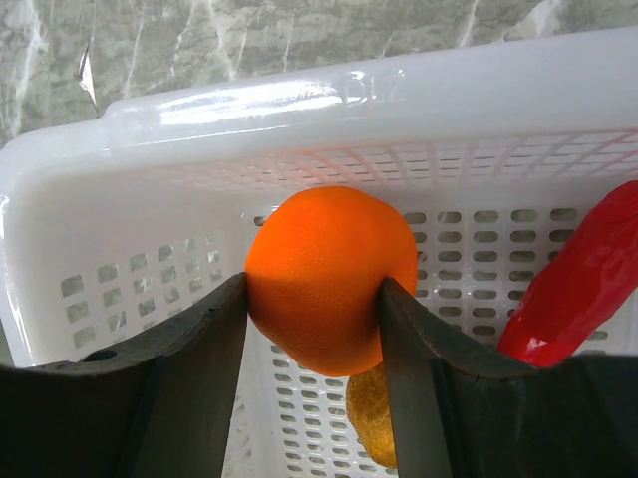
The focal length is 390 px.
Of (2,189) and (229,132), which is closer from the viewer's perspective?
(229,132)

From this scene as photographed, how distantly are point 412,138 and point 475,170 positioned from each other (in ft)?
0.181

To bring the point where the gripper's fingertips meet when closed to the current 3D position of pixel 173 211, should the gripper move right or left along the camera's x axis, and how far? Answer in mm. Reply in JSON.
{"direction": "left", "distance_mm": 61}

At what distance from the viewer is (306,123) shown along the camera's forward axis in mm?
88

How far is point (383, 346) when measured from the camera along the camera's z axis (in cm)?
13.4

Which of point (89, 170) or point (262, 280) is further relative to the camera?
point (262, 280)

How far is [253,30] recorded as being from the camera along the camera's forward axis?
0.620 ft

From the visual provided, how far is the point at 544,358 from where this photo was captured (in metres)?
0.158

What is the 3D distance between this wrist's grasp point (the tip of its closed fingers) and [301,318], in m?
0.017

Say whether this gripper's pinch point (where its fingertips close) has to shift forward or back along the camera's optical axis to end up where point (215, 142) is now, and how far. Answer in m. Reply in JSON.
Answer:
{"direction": "back", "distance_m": 0.053}

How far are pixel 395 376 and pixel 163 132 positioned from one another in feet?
0.296

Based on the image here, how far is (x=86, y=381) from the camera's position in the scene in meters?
0.050

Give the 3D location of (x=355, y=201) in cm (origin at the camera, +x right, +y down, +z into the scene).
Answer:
(1.1, -1.3, 14.6)

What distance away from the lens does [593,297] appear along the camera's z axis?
0.472ft

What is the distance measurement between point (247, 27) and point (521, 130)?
0.511 ft

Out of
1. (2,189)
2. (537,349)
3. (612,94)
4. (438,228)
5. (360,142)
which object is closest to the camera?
(612,94)

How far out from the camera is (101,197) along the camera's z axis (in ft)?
0.439

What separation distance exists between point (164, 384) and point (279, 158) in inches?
2.42

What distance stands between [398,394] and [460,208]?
9.9cm

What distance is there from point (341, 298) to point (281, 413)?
0.457ft

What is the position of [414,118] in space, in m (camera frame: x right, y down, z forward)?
(0.018, -0.025, 0.082)

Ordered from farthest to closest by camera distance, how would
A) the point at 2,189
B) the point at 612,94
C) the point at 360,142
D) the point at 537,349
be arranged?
the point at 537,349, the point at 2,189, the point at 360,142, the point at 612,94

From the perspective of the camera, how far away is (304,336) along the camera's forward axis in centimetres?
13.8

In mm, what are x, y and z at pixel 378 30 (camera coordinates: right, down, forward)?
(23, -92, 174)

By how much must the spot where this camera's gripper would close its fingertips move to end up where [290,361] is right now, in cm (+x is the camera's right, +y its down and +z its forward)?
(-1.6, 5.4, 7.8)

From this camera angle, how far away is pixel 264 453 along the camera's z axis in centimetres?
24.3
